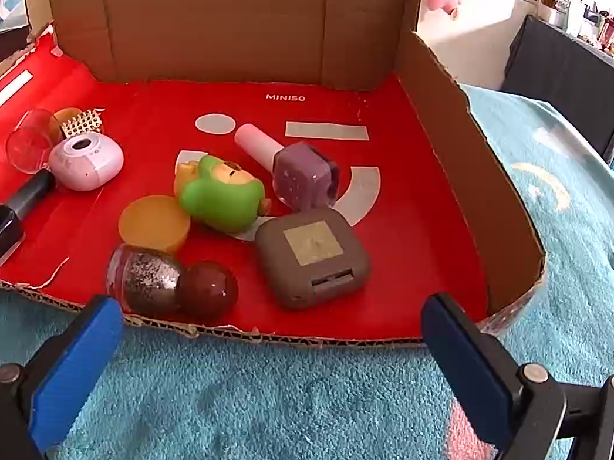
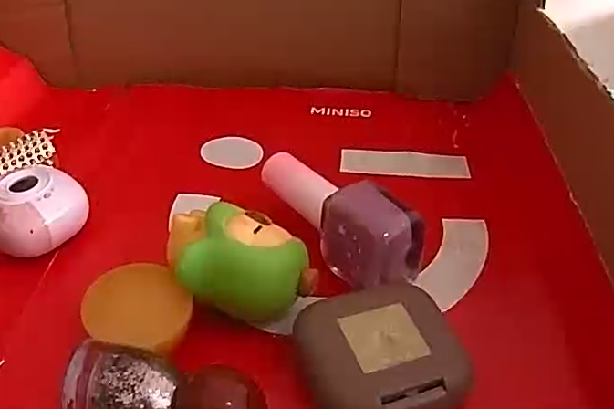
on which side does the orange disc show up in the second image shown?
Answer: left
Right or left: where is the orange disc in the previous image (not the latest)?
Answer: left
